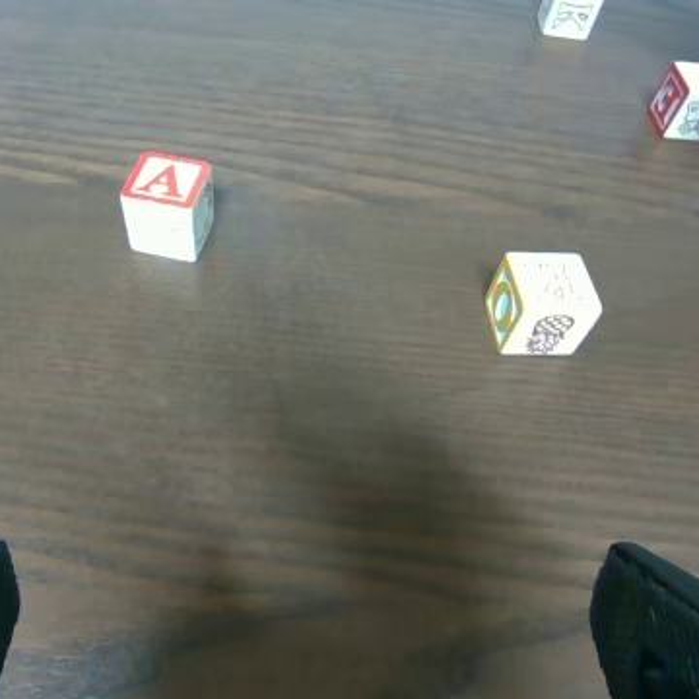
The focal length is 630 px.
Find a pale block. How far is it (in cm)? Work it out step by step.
Location: (542, 303)
Endpoints: (486, 303), (599, 303)
Span in the image = 599 - 486 = 113 px
True span ≈ 4.3 cm
Depth = focal length * true span / span in the image = 630 * 4.3 / 113 = 24.0 cm
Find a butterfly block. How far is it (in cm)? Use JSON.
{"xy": [694, 105], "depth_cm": 33.0}
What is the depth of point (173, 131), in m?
0.323
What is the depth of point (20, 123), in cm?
31.9
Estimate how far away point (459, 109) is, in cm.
35.1
